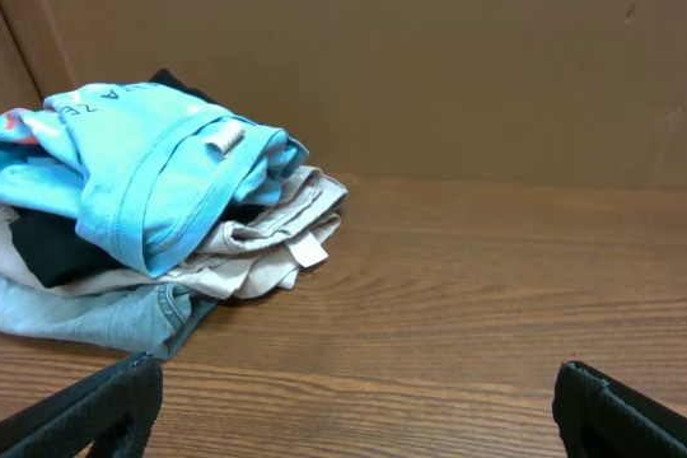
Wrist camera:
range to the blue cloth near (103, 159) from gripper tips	28 cm
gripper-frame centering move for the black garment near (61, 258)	left: 21 cm / down: 7 cm
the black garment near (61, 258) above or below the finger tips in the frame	above
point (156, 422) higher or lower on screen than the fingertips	lower
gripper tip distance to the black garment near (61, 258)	28 cm
